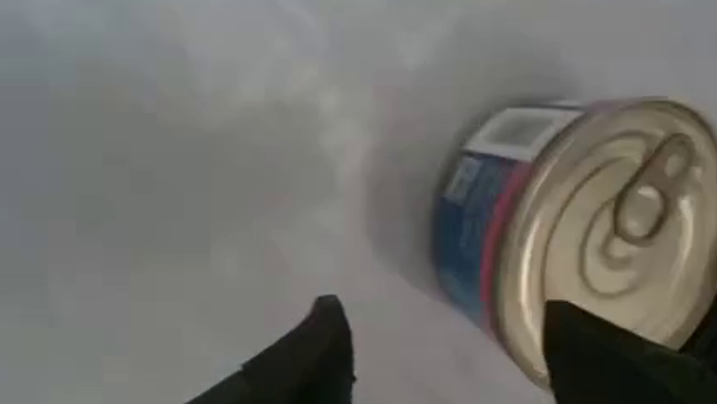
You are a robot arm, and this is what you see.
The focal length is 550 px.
Q: Estimate the true distance between point <307, 180> and point <589, 9>. (Unit: centimeters) No need to be exact.
A: 11 cm
Q: Camera distance of point <589, 9> in centimeters? No need to be exact.
A: 18 cm
Q: i need the depth for point <307, 180>
(Unit: centimeters) No need to be exact.
A: 16 cm
Q: Camera distance of point <315, 123> in centimeters? No need to be exact.
A: 15 cm
Q: Does point <493, 216> lie beyond 30 cm of the camera? Reply YES or NO.
A: NO
